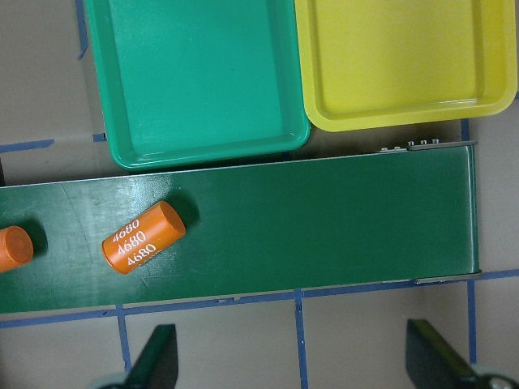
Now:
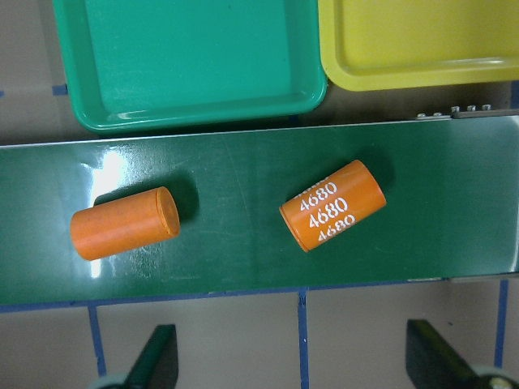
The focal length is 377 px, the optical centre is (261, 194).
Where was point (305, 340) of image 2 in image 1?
[302, 342]
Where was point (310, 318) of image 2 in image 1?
[306, 321]
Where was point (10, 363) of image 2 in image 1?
[50, 368]
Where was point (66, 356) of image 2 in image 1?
[98, 360]
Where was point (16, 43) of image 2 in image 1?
[65, 102]
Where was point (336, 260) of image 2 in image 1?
[322, 266]
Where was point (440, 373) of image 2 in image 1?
on the gripper
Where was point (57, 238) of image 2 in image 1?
[99, 254]
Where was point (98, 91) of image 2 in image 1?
[129, 138]
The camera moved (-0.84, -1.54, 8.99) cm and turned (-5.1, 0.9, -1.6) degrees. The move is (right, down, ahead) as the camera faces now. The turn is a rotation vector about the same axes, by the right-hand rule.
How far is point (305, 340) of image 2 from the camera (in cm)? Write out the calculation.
In image 1: (302, 342)
Lens distortion: small
Without the rotation = (302, 342) rotated by (5.1, -0.9, 1.6) degrees = (291, 305)
Shift in y = 305 - 340 = -35 px
Pixels from centre = 305 - 194 = 111 px
Depth = (focal length * move down - pixels from centre * move ahead) / shift = (377 * (-1.54) - 111 * 8.99) / (-35) = (-580.58 - 997.89) / (-35) = -1578.47 / (-35) = 45.1 cm
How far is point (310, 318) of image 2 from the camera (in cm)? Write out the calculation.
In image 1: (306, 321)
Lens distortion: small
Without the rotation = (306, 321) rotated by (5.1, -0.9, 1.6) degrees = (296, 286)
Shift in y = 286 - 318 = -32 px
Pixels from centre = 286 - 194 = 92 px
Depth = (focal length * move down - pixels from centre * move ahead) / shift = (377 * (-1.54) - 92 * 8.99) / (-32) = (-580.58 - 827.08) / (-32) = -1407.66 / (-32) = 44.0 cm
